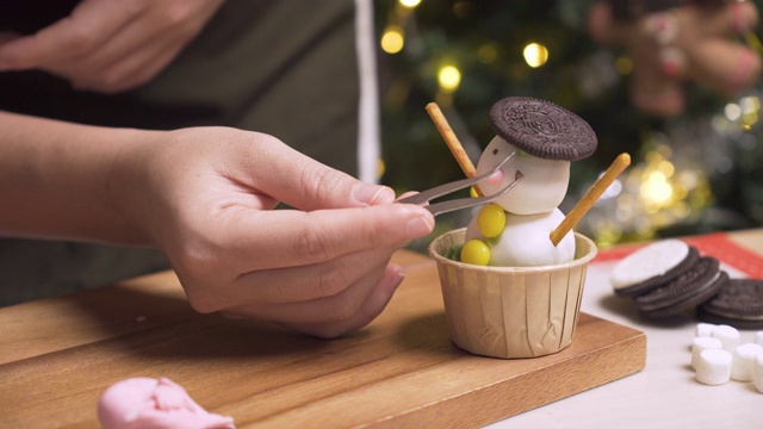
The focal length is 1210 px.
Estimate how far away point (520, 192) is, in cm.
50.0
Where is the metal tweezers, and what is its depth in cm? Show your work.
Location: (460, 186)
Edge pixels: (398, 201), (522, 174)
Span in pixels = √((522 - 398)² + (201 - 174)²) = 127 px
Real span ≈ 5.2 cm
Depth = focal length × real span / span in pixels = 1210 × 5.2 / 127 = 49.5 cm
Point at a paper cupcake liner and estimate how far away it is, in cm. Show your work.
Location: (512, 302)
Edge pixels: (442, 297), (579, 306)
Span in pixels = √((579 - 442)² + (306 - 297)²) = 137 px
Real span ≈ 5.8 cm
Depth = focal length × real span / span in pixels = 1210 × 5.8 / 137 = 51.2 cm
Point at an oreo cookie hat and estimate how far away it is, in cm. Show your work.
Location: (543, 129)
Edge pixels: (490, 110), (595, 147)
Span in pixels = √((595 - 490)² + (147 - 110)²) = 111 px
Real span ≈ 4.6 cm
Depth = focal length × real span / span in pixels = 1210 × 4.6 / 111 = 50.1 cm
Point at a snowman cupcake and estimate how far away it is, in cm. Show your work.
Location: (518, 241)
Edge pixels: (498, 355), (541, 100)
Span in pixels = √((541 - 498)² + (355 - 100)²) = 259 px
Real span ≈ 10.9 cm
Depth = focal length × real span / span in pixels = 1210 × 10.9 / 259 = 50.9 cm
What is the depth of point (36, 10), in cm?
67.4
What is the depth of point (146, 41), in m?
0.667
